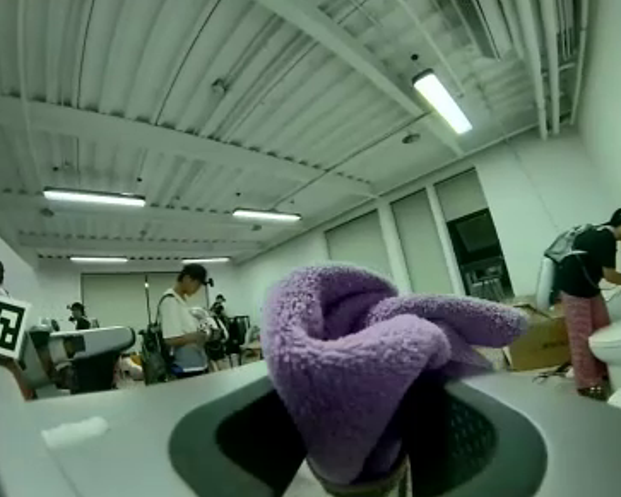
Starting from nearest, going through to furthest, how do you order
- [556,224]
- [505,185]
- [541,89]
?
[541,89]
[556,224]
[505,185]

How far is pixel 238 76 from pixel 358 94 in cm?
112.7

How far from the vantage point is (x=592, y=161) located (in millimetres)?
1889

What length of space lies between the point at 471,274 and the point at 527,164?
1821mm

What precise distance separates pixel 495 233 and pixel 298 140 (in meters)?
3.023

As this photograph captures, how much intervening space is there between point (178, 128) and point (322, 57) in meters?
1.625

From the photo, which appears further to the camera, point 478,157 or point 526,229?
point 478,157

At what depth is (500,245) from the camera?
9.819 feet

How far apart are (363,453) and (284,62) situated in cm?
238.7

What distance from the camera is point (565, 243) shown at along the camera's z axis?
4.469ft

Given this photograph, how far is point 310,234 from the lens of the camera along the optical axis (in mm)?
4836

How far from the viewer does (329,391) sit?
0.069 m

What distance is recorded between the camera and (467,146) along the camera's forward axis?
3.169m

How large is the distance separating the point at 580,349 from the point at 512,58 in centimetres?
264.5

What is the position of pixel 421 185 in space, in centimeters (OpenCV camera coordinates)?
(182.9, -105.2, 392.6)

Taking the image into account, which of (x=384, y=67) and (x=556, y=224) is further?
(x=556, y=224)

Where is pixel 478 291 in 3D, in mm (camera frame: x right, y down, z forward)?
(2488, 692, 3356)

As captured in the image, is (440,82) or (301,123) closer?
(440,82)

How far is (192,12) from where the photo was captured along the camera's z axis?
1.331 metres

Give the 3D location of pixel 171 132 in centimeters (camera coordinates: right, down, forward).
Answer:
(-143.8, -113.6, 238.6)

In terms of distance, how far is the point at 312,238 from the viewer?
15.797 feet

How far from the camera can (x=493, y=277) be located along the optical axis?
3164 mm

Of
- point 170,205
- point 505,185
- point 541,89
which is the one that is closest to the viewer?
point 541,89
